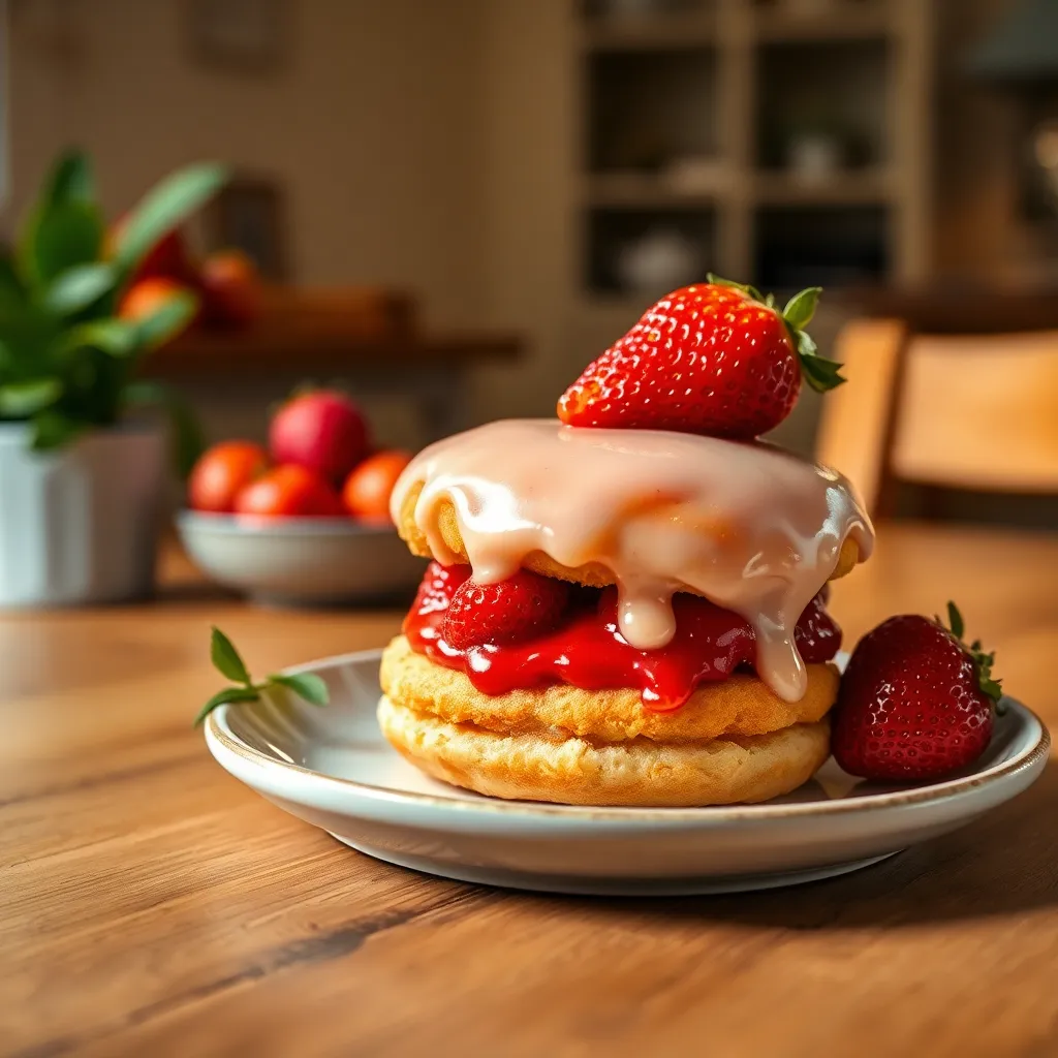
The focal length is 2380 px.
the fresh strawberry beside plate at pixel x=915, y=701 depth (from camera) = 46.8 cm.
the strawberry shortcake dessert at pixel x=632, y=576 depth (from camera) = 45.4 cm.
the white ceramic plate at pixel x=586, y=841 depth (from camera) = 40.6 cm.
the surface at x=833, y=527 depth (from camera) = 46.7 cm.
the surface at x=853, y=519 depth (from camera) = 47.7 cm.
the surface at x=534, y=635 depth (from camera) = 46.7 cm.
